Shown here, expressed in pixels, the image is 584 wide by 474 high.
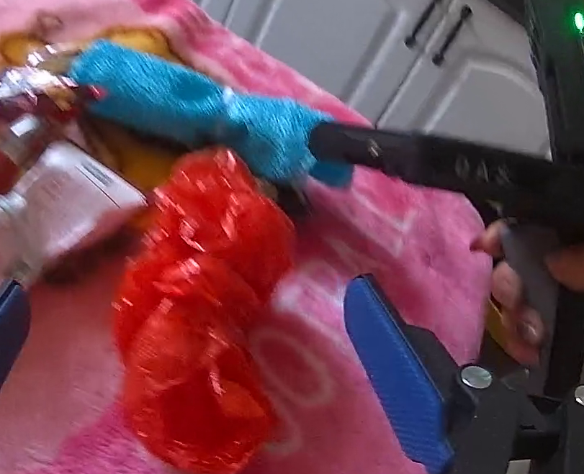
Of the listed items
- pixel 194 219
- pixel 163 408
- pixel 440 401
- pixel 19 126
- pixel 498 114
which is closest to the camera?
pixel 440 401

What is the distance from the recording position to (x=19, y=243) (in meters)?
0.141

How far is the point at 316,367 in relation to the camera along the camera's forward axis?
0.662ft

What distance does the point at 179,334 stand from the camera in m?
0.129

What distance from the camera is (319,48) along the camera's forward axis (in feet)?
2.773

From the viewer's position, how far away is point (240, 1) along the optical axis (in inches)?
33.37

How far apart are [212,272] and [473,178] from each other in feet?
0.335

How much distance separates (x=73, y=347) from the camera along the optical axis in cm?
15.0

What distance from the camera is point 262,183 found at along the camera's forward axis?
0.232 meters

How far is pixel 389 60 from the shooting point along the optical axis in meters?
0.803

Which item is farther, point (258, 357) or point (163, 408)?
point (258, 357)

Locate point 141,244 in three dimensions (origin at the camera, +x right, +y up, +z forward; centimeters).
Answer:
(-6.8, -0.4, 19.4)

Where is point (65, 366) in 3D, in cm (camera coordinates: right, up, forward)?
(-8.0, -5.1, 14.4)

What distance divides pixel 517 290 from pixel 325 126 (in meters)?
0.125

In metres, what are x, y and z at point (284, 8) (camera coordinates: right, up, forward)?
(0.003, 0.461, 0.822)

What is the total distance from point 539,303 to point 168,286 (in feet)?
0.534

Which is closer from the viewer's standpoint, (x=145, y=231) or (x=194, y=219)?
(x=194, y=219)

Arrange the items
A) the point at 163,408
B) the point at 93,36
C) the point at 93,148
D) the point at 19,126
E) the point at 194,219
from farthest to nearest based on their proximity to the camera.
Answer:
the point at 93,36, the point at 93,148, the point at 19,126, the point at 194,219, the point at 163,408

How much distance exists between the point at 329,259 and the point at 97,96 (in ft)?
0.498

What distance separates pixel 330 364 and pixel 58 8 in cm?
32.2

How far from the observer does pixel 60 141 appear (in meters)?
0.180

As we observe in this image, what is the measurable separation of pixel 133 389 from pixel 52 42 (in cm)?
25.5

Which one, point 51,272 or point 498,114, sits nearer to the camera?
point 51,272
